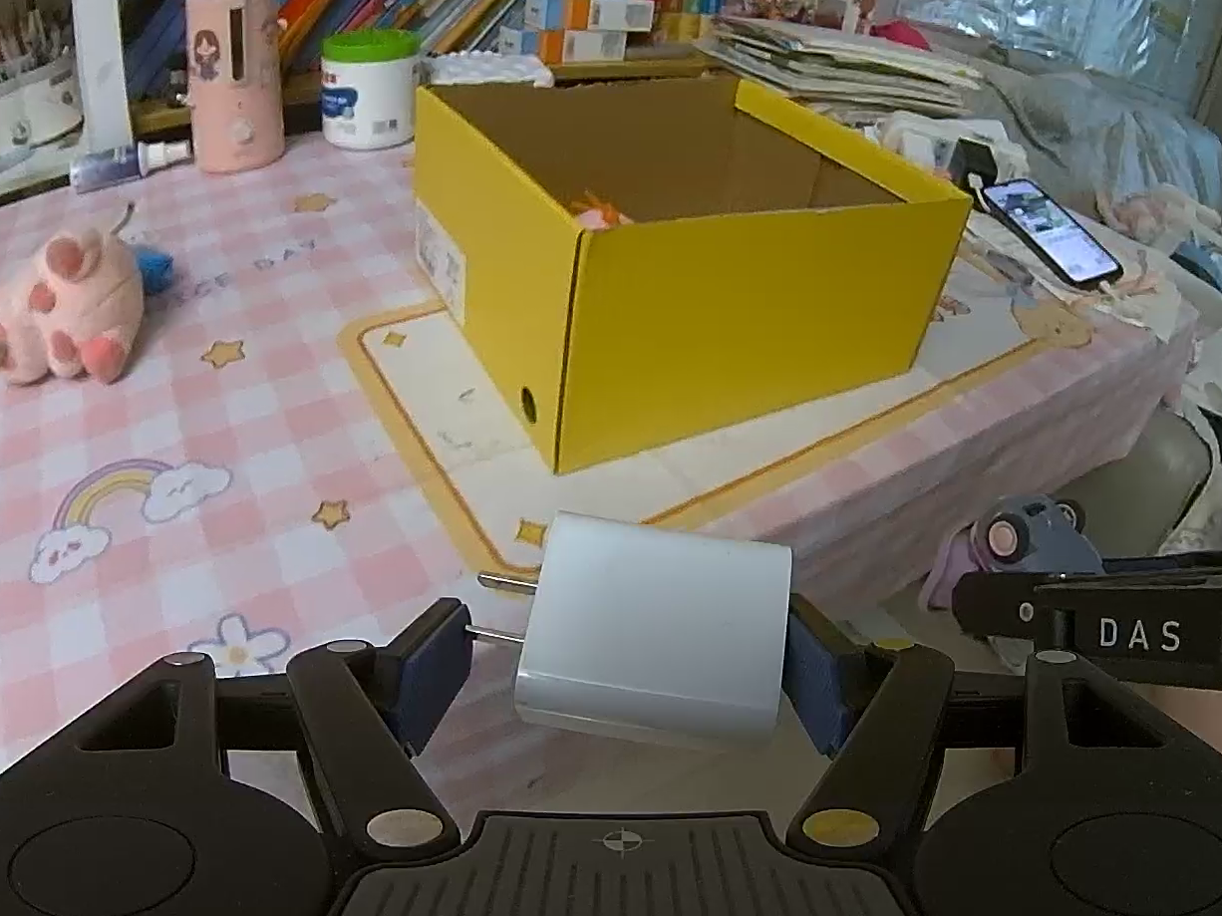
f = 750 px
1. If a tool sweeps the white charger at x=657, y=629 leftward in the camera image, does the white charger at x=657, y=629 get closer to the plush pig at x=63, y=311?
yes
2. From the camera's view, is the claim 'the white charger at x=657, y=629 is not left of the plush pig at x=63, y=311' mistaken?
no
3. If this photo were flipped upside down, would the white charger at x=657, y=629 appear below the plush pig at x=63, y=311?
no
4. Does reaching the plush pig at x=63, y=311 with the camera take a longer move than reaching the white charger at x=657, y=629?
yes
